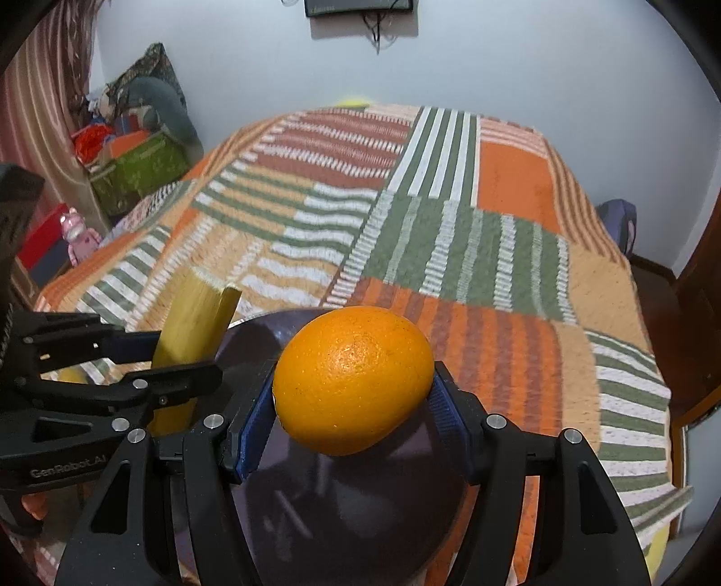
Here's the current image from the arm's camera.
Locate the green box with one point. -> [139, 173]
